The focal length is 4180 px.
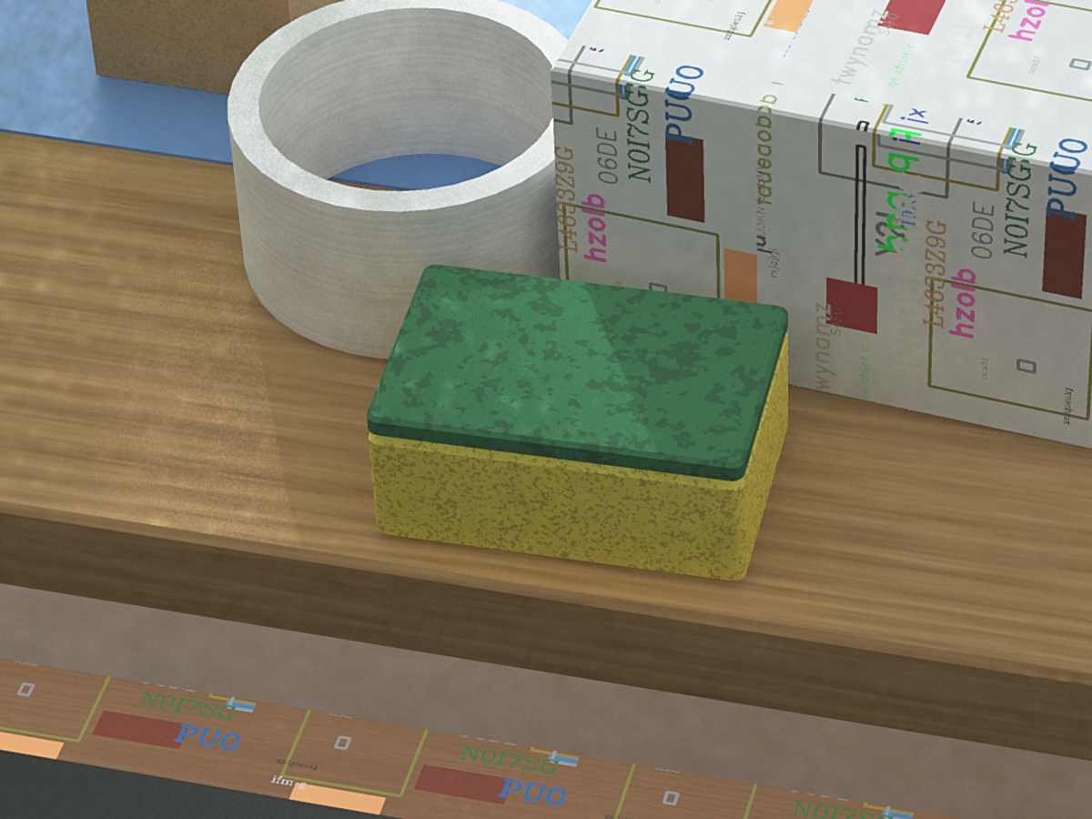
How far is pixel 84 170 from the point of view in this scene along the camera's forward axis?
3.667 ft

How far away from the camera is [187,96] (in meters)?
1.139

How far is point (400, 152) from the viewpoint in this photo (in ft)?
3.657

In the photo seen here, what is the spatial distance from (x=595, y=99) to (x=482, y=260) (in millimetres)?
58

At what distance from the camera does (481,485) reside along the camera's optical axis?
3.235ft

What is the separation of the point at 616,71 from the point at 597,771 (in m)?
1.256

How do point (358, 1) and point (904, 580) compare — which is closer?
point (904, 580)

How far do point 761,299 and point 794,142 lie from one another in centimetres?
5.2

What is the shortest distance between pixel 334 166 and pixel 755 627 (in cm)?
20.2

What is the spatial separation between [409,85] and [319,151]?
0.029 metres

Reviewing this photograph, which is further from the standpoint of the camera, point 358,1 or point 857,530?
point 358,1

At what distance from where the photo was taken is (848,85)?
3.250 feet

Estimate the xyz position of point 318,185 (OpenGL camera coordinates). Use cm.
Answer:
(-5.6, 5.5, -103.0)

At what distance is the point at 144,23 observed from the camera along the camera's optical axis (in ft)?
3.703

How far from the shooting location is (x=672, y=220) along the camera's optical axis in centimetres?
101.8

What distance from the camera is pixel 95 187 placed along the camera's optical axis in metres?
1.112

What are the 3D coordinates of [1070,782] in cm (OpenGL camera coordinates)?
(26.9, -19.1, -214.9)

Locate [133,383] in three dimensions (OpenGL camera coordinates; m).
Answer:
(-0.104, 0.007, -1.052)

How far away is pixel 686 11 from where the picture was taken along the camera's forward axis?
3.330 feet

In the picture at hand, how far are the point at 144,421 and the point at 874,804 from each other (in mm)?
1206
